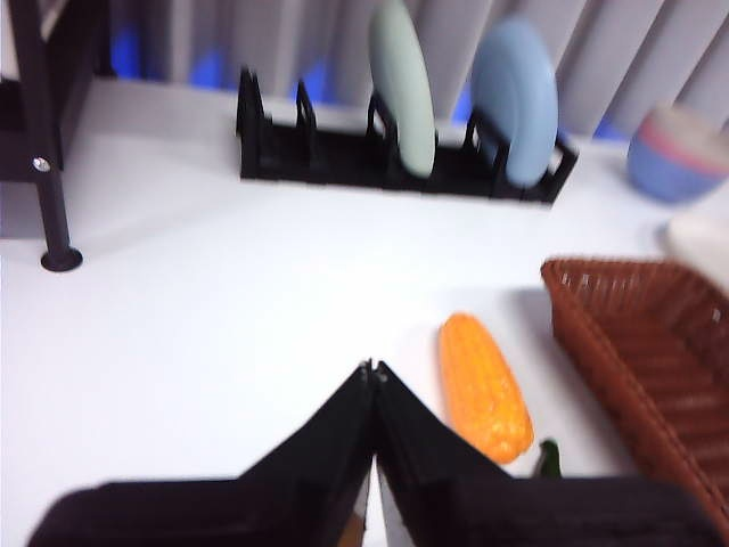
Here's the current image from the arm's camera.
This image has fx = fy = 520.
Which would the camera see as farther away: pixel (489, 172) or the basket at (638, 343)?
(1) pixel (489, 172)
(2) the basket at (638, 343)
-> (1)
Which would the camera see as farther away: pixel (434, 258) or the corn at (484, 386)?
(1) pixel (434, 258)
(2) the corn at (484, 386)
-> (1)
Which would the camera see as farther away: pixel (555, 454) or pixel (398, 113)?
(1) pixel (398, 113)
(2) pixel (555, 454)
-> (1)
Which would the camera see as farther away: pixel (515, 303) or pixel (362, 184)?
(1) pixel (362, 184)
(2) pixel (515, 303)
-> (1)
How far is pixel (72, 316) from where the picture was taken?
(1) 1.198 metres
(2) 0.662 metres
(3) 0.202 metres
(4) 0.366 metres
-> (4)
